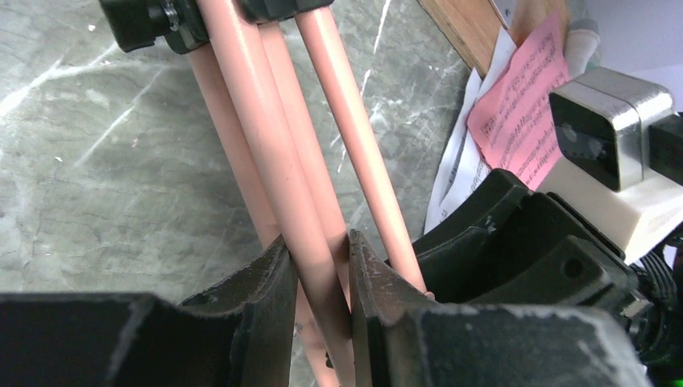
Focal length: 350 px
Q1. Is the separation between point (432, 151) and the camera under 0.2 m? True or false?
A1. false

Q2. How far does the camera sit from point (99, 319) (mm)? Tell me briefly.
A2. Point (99, 319) is at a depth of 33 mm.

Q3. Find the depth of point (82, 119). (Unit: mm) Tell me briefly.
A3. Point (82, 119) lies at roughly 148 mm from the camera.

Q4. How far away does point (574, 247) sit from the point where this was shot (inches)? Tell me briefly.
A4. The distance from the camera to point (574, 247) is 5.3 in.

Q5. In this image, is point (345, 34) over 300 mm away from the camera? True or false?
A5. false

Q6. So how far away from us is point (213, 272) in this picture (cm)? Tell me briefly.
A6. From where the picture was taken, point (213, 272) is about 19.3 cm away.

